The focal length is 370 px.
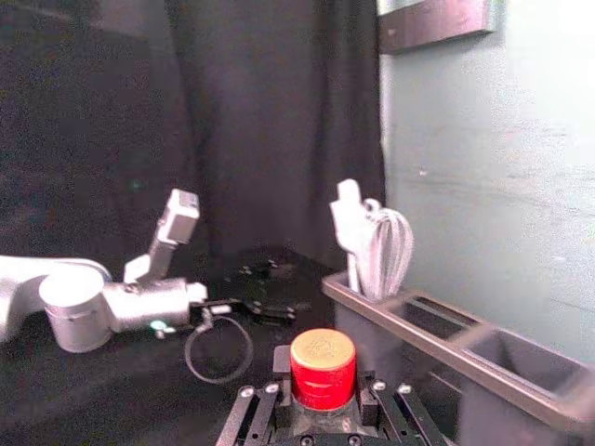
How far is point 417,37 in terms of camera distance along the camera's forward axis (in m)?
0.803

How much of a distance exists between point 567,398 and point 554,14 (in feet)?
2.263

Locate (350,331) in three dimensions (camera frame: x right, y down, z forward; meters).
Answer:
(0.055, 0.109, 0.372)

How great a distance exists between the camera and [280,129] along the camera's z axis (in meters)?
0.899

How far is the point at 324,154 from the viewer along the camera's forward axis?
962 mm

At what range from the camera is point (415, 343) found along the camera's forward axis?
0.288 m

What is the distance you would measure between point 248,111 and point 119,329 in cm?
58.9

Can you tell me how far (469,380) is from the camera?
262mm

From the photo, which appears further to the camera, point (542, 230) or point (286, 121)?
point (286, 121)

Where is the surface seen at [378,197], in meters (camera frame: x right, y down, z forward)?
(0.220, -0.071, 0.987)

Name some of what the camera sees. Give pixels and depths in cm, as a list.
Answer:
- red cap (323, 367): 13.2 cm

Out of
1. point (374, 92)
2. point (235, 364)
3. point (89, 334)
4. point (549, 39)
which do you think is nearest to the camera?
point (89, 334)

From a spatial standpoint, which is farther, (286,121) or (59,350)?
(286,121)

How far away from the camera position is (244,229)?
94.2 centimetres

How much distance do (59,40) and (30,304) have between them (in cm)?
52.3

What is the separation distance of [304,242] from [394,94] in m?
0.455

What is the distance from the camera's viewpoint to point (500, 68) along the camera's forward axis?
28.38 inches

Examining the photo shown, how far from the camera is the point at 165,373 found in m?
0.495
